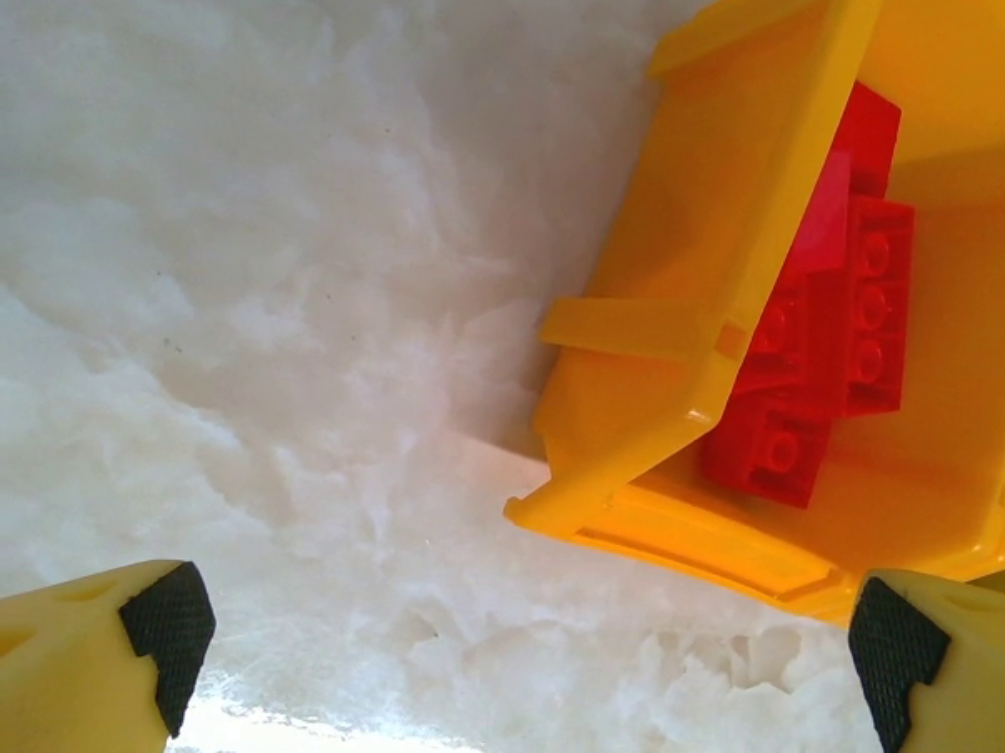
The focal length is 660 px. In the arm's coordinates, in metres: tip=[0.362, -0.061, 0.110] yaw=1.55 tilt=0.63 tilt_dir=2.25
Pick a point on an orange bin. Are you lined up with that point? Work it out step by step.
Orange bin: at (927, 487)
Going straight down, the gripper lands at: (355, 463)
Offset right in the picture ≈ 0.153 m
Offset up in the picture ≈ -0.011 m
Picture right, in the arm's axes = (cos(yaw), sin(yaw)) = (cos(1.55), sin(1.55)) = (0.021, 1.000)
Picture up, in the arm's axes = (-sin(yaw), cos(yaw)) = (-1.000, 0.021)
Move = offset right * picture right + offset up * picture up = 0.153 * (0.021, 1.000) + (-0.011) * (-1.000, 0.021) = (0.014, 0.153) m
Target = tip + move = (0.362, -0.061) + (0.014, 0.153) = (0.376, 0.092) m
Length of the move = sqrt(0.014^2 + 0.153^2) = 0.154 m
Lined up (within 0.02 m)? 0.154 >= 0.02, so no
